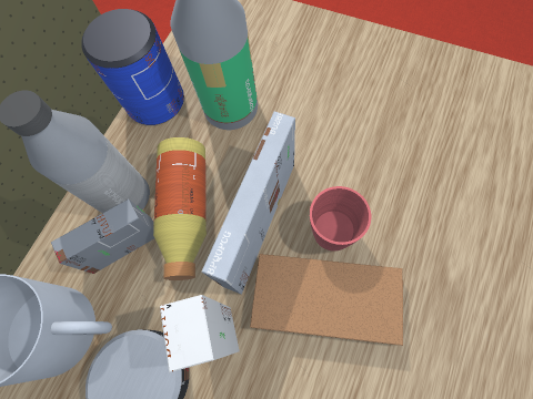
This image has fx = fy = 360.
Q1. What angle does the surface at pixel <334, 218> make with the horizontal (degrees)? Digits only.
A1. 0

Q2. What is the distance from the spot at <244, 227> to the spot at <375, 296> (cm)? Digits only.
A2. 15

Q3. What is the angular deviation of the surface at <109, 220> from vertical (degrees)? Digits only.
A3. 90

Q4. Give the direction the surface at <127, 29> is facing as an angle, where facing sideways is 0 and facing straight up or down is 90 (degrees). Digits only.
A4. 90

